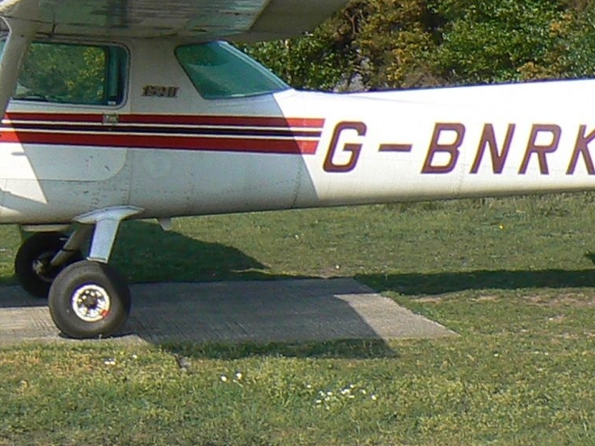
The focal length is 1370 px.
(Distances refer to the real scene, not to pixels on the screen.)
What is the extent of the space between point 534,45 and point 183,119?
10168 millimetres

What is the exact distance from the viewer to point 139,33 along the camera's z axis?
9.12 m

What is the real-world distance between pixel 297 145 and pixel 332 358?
1.99m

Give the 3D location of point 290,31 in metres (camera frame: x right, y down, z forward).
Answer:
(-0.05, -1.35, 9.58)

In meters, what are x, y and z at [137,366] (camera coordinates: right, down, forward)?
(-0.92, 0.82, 7.92)

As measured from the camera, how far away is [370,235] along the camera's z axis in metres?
13.7

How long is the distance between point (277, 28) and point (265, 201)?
4.08 feet

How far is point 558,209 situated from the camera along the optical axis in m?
14.9

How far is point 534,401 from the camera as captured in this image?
702cm

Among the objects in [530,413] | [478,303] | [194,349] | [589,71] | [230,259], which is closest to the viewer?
[530,413]

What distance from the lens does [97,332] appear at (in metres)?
8.84

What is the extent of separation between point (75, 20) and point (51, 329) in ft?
7.03

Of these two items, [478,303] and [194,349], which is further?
[478,303]

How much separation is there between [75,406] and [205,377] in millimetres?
920

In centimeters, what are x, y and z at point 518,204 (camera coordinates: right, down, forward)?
(246, -21, 1533)

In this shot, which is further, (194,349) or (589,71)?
(589,71)

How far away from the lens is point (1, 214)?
920cm

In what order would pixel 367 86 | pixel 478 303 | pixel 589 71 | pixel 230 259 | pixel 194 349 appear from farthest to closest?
pixel 367 86 → pixel 589 71 → pixel 230 259 → pixel 478 303 → pixel 194 349

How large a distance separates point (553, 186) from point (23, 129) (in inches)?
151

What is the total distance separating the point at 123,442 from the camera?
631cm

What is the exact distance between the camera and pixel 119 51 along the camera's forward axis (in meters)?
9.26

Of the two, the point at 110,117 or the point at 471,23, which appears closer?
the point at 110,117

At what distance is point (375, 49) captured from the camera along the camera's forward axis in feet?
70.3
